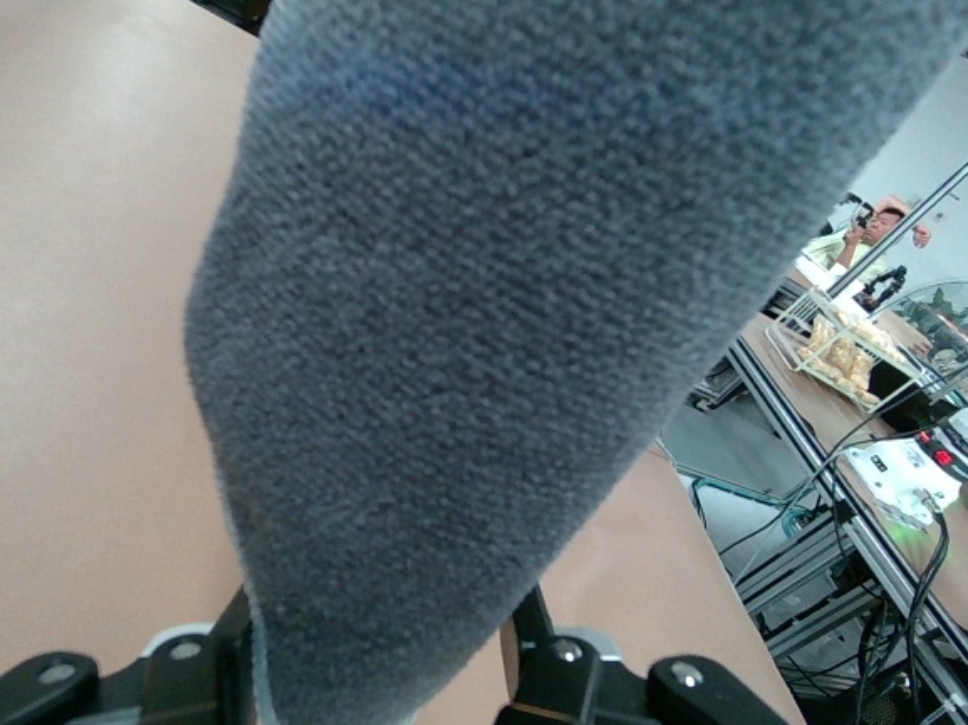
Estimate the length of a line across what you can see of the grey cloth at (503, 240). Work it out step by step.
True span ~ 7.4 cm
Edges: (259, 49), (690, 386)
Span in the image = sqrt((690 - 259)**2 + (386 - 49)**2) = 547 px
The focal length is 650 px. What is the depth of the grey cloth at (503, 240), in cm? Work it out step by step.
Depth = focal length * true span / span in the image = 650 * 7.4 / 547 = 8.8 cm
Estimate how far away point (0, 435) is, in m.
0.45
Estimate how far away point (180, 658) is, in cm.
11.1
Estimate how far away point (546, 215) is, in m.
0.08
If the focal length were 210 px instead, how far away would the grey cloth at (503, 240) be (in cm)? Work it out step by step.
Depth = focal length * true span / span in the image = 210 * 7.4 / 547 = 2.8 cm
